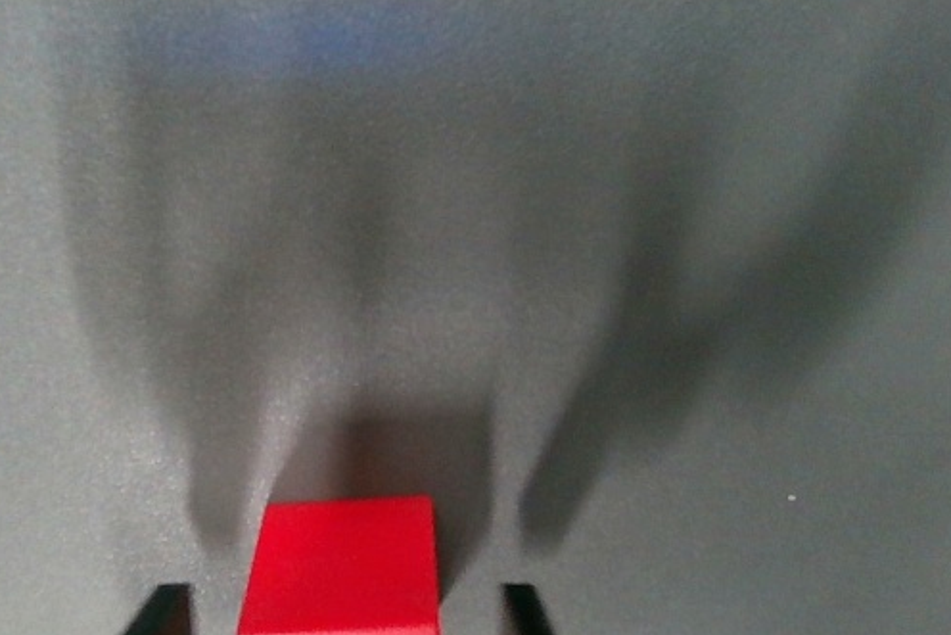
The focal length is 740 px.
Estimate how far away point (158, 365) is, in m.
0.141
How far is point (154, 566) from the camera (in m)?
0.166
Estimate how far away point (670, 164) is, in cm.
12.0
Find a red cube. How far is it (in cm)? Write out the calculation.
Position in the image: (338, 626)
Edge pixels: (238, 633), (437, 622)
Span in pixels = √((437 - 238)² + (633 - 622)²) = 199 px
True span ≈ 3.3 cm
Distance from the camera = focal length · true span / span in pixels = 740 · 3.3 / 199 = 12.3 cm
